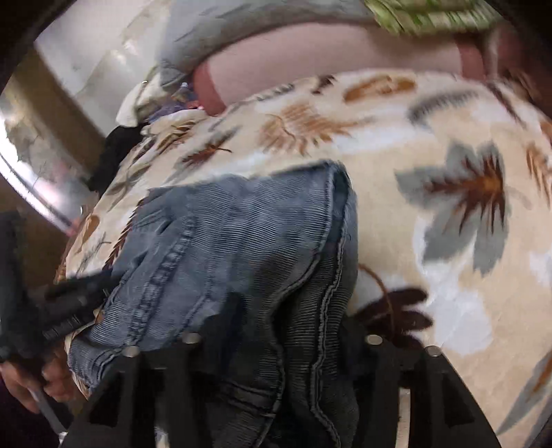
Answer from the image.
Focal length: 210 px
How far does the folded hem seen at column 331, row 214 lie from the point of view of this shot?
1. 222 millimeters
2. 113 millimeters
2
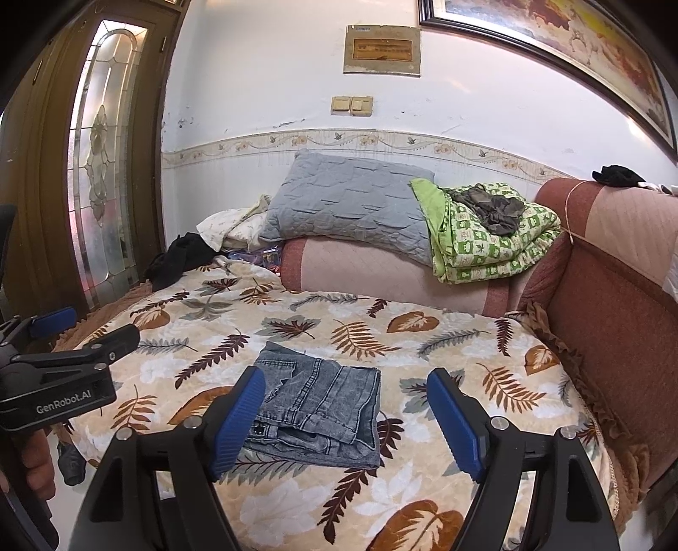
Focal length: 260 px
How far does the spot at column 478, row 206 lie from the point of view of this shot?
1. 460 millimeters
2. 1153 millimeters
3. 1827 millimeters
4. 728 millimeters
4
